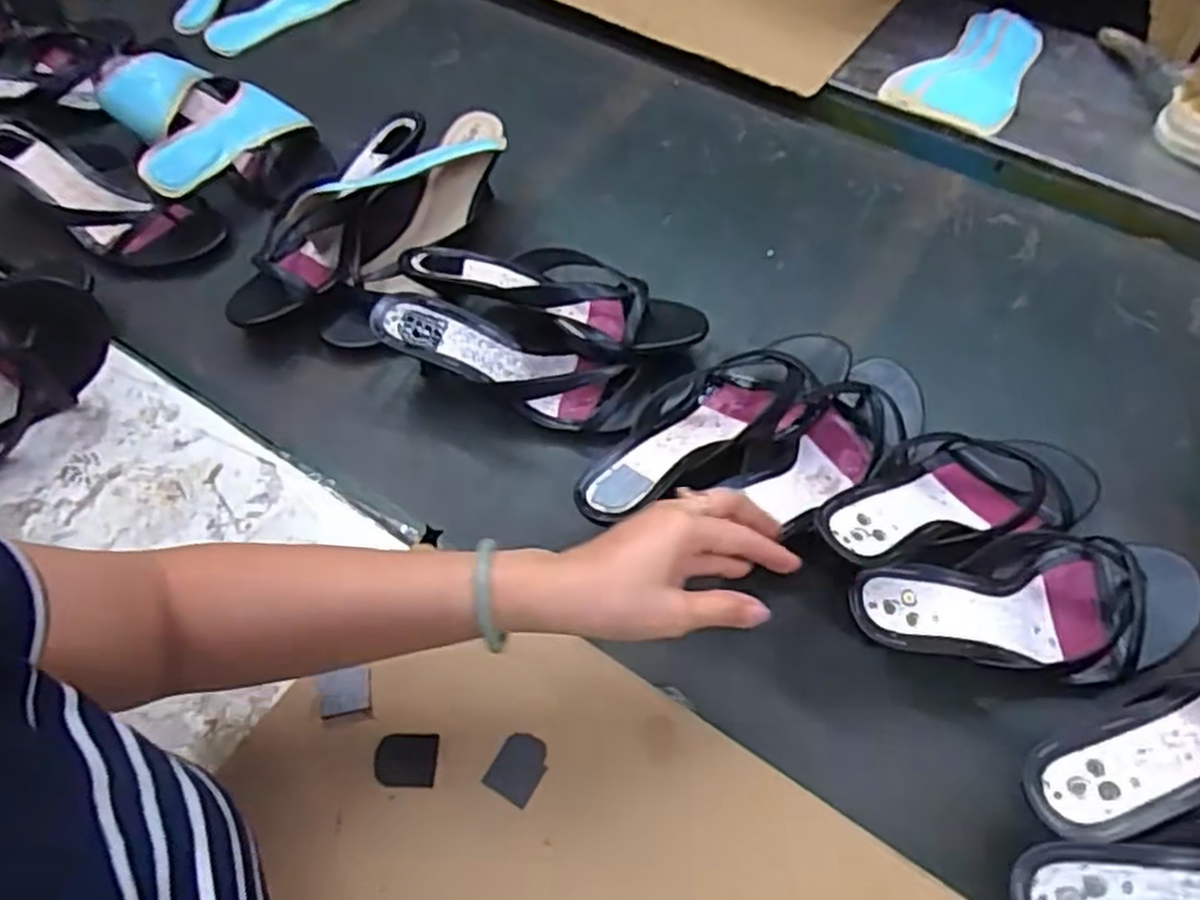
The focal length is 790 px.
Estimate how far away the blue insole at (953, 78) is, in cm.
81.7
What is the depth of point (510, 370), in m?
0.595
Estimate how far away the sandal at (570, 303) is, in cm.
65.2
